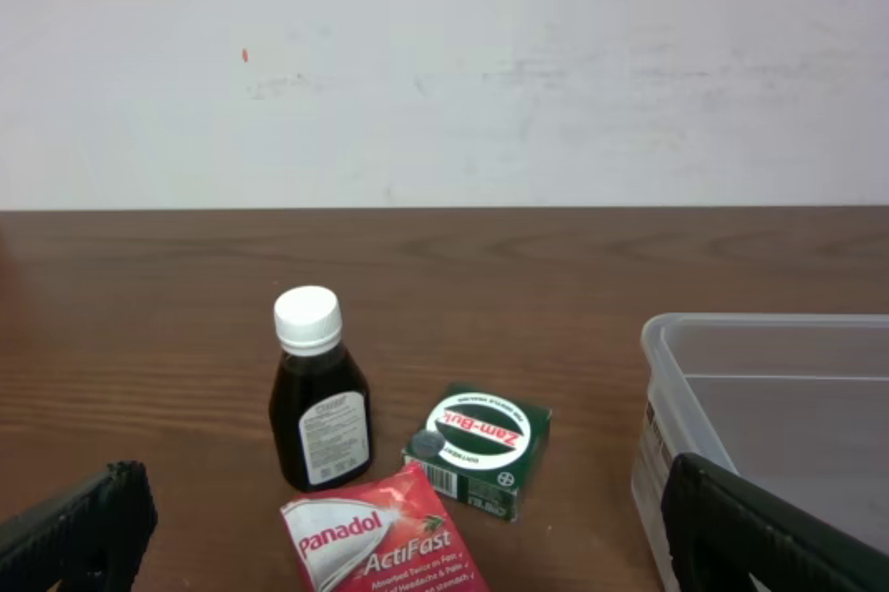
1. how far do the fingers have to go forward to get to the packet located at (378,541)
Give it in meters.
0.087 meters
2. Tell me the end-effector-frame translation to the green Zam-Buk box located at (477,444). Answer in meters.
0.043 meters to the right, 0.122 meters down and 0.148 meters forward
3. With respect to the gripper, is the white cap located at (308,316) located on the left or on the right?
left
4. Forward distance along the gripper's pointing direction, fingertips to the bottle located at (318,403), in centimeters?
13.8 centimeters
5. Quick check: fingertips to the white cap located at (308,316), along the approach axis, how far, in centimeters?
14.3 centimeters
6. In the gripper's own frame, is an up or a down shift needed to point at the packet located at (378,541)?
down
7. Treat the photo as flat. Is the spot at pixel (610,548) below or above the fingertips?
below
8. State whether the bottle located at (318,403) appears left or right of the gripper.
left
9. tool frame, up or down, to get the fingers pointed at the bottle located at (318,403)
down
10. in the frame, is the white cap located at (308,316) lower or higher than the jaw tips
higher
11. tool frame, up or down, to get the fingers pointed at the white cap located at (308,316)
down
